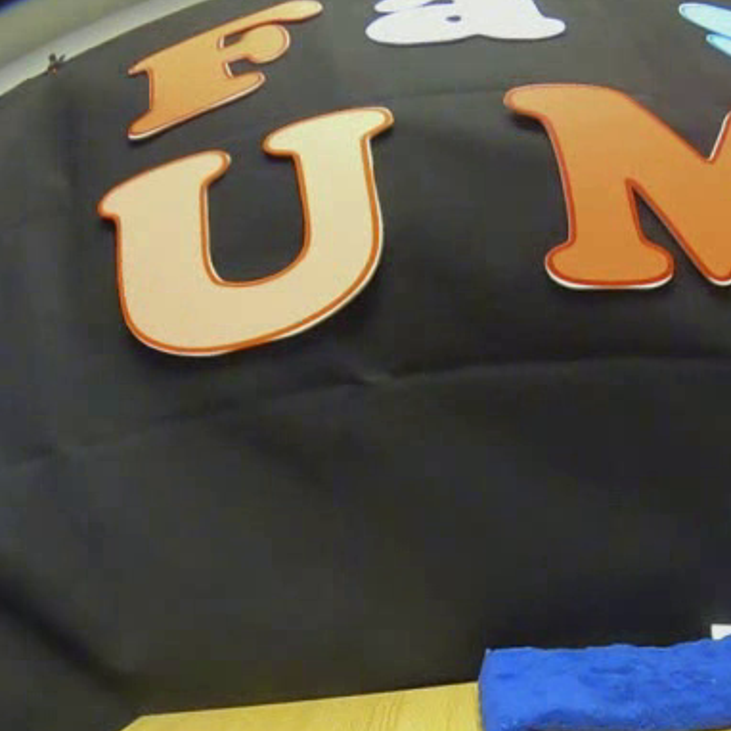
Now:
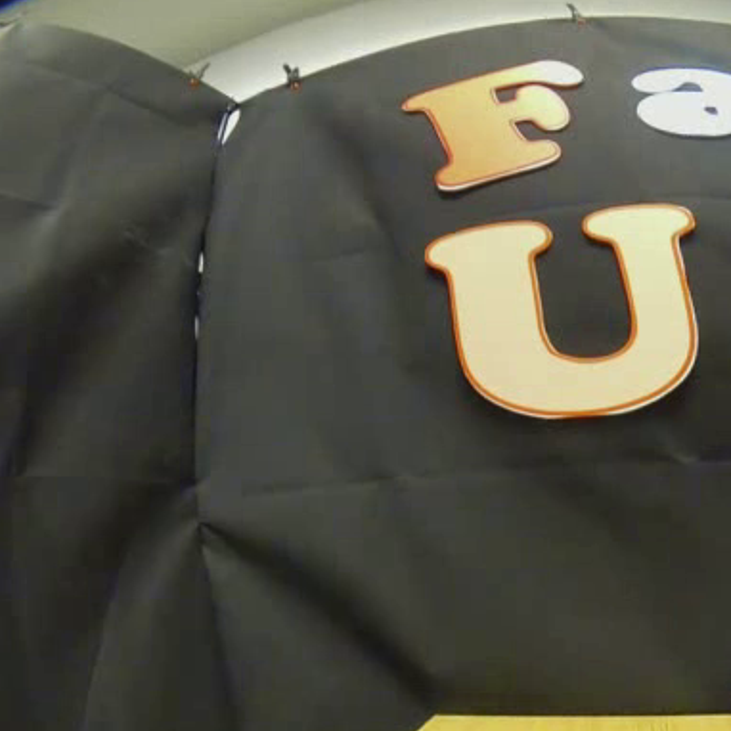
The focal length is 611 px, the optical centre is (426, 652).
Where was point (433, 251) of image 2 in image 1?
[107, 200]
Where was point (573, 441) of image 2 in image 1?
[245, 377]
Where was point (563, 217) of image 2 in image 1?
[247, 140]
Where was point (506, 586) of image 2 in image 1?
[179, 559]
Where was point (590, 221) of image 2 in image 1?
[273, 137]
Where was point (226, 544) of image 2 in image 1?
out of view
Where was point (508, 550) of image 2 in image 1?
[175, 516]
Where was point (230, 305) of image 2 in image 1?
out of view
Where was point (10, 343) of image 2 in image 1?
out of view
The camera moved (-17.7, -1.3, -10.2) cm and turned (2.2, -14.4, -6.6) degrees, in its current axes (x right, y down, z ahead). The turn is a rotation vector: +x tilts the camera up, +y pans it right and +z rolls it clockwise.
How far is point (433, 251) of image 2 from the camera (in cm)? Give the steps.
Match in image 1: (107, 200)
Lens distortion: too large to triangulate
Estimated depth: about 61.4 cm
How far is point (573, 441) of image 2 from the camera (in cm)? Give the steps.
Match in image 1: (245, 377)
Lens distortion: too large to triangulate
Estimated depth: about 63.9 cm
